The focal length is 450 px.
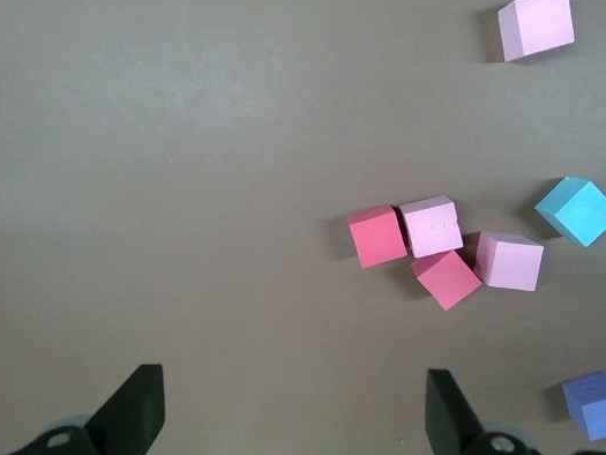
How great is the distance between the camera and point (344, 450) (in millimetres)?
699

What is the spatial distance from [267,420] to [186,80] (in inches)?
20.32

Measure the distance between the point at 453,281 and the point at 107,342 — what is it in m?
0.516

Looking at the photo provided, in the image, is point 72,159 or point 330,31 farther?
point 72,159

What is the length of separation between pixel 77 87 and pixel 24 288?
31.0cm

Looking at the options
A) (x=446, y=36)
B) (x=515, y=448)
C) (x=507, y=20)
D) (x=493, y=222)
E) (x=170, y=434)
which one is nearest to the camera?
(x=515, y=448)

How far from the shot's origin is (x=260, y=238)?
638 mm

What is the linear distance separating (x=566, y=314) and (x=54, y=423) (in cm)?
80.4

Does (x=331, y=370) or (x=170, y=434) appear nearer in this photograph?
(x=331, y=370)

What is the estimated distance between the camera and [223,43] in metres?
0.587

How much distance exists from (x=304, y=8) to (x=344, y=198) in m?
0.251

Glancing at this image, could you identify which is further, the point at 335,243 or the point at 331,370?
the point at 331,370

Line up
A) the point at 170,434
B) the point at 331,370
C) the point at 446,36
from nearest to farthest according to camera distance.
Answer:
the point at 446,36
the point at 331,370
the point at 170,434

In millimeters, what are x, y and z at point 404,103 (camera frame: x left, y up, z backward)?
(-135, 164, -583)

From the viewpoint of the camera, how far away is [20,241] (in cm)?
66.9

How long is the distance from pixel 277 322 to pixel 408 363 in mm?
203

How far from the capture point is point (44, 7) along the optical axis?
1.956 feet

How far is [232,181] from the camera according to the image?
2.049 ft

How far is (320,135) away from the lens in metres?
0.601

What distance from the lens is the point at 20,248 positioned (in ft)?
2.203

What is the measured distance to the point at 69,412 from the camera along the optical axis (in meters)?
0.724

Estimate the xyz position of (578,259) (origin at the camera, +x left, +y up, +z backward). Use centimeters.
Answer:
(-38.7, -4.5, -60.7)

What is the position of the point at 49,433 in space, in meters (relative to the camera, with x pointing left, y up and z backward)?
(0.060, -0.049, -0.109)
